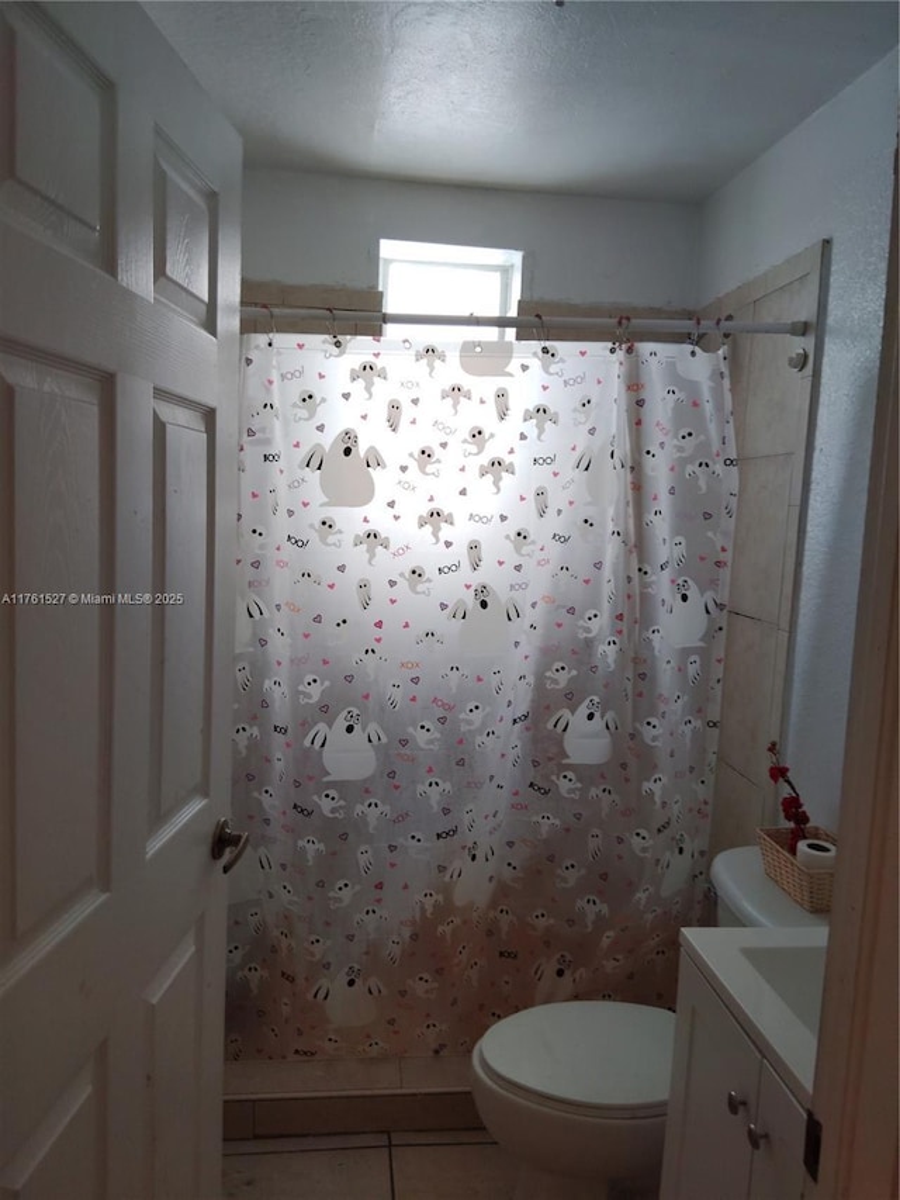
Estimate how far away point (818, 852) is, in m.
1.519
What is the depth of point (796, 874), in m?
1.571
